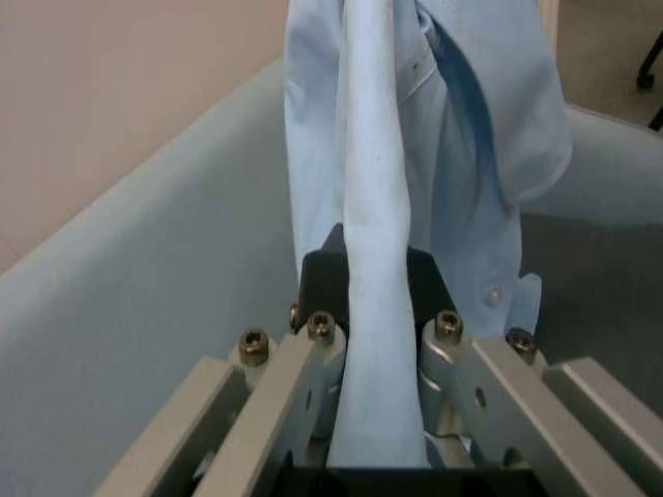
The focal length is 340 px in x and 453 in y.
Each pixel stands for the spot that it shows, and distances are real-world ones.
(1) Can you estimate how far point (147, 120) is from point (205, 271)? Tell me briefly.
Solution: Point (147, 120) lies at a distance from point (205, 271) of about 24.3cm.
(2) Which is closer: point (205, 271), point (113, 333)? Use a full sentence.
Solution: Out of point (205, 271) and point (113, 333), closest to the camera is point (113, 333).
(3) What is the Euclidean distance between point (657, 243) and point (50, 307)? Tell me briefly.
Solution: The straight-line distance between point (657, 243) and point (50, 307) is 86.0cm.
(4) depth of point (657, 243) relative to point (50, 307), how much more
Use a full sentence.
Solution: Subtracting the depth of point (50, 307) from that of point (657, 243) gives 10.6cm.
